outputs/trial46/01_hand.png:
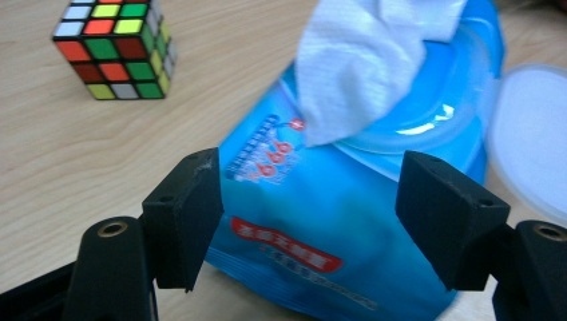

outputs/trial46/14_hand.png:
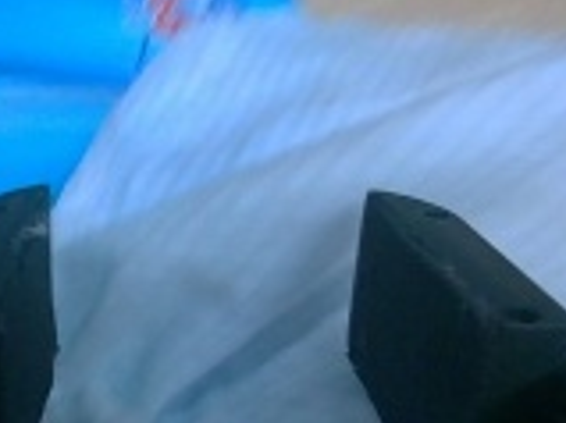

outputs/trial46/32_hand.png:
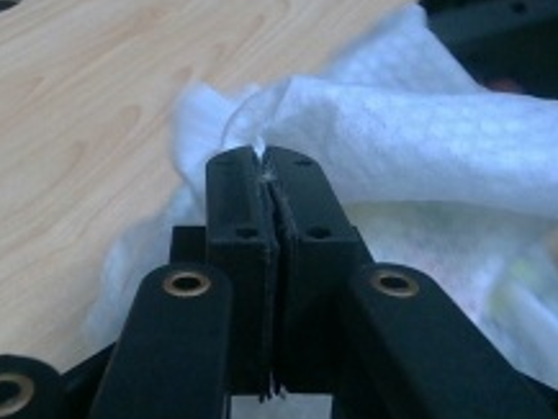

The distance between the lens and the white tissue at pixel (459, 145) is 10.3 cm.
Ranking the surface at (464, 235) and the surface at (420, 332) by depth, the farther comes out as the surface at (464, 235).
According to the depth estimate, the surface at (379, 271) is 7.8 cm from the camera.
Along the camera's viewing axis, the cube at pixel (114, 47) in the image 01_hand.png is 19.0 cm out.
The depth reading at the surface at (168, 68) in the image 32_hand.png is 34.4 cm.
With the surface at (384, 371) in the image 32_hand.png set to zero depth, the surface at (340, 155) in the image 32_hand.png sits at 5.1 cm.
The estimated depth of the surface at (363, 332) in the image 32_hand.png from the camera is 7.0 cm.
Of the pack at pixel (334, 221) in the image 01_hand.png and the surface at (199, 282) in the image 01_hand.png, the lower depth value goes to the pack at pixel (334, 221) in the image 01_hand.png.
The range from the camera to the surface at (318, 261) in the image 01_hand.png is 11.8 cm.
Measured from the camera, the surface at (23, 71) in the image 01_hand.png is 24.6 cm away.
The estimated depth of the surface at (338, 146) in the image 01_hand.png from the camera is 13.1 cm.
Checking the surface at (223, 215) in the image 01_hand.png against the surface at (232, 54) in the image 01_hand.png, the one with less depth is the surface at (223, 215) in the image 01_hand.png.
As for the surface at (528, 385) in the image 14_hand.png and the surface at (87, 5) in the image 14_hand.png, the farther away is the surface at (87, 5) in the image 14_hand.png.
